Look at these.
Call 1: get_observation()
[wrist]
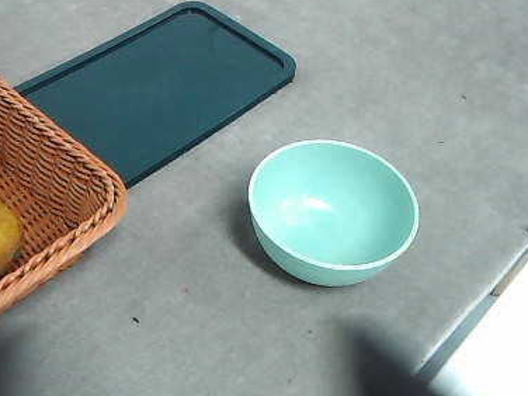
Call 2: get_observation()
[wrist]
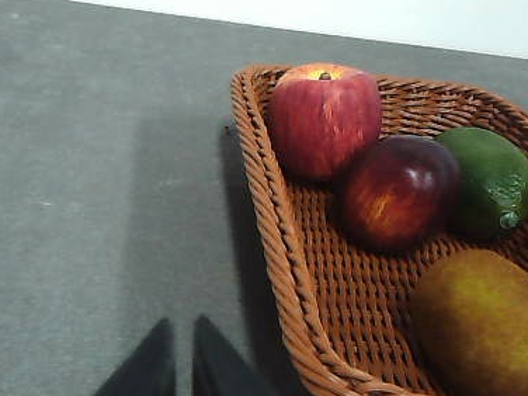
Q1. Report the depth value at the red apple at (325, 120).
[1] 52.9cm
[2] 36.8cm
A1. [2]

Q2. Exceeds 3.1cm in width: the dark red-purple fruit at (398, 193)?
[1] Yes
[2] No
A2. [1]

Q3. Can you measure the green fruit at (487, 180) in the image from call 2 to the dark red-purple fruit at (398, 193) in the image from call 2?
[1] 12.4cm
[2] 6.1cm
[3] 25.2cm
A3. [2]

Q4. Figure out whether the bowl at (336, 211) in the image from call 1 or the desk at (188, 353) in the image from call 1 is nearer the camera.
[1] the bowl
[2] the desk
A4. [2]

